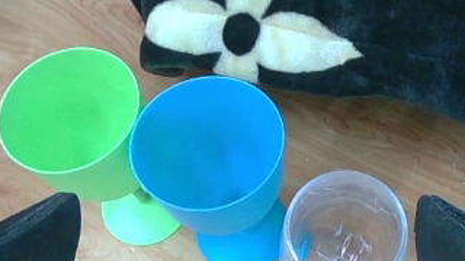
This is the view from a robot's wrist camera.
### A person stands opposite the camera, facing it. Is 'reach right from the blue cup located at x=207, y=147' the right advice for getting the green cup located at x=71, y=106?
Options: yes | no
yes

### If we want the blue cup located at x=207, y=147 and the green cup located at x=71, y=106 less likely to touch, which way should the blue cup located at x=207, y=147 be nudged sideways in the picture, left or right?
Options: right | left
right

